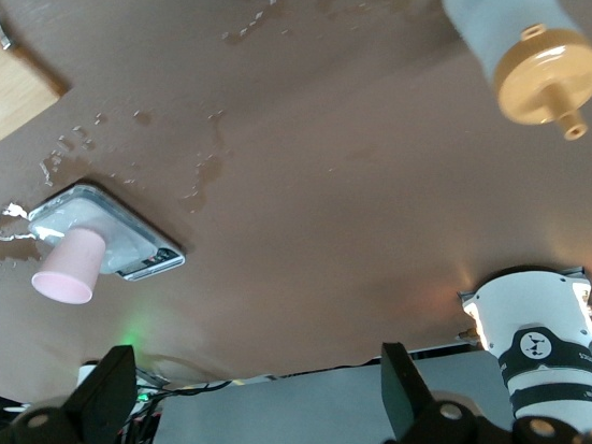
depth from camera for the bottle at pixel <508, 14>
About 259 millimetres.
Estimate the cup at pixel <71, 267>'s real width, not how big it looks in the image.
I'd say 67 millimetres.
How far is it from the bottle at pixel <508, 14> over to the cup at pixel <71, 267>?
About 540 millimetres, straight-line.
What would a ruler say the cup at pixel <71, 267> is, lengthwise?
Best guess, 104 millimetres.
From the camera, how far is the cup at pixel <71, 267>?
That's 533 millimetres.
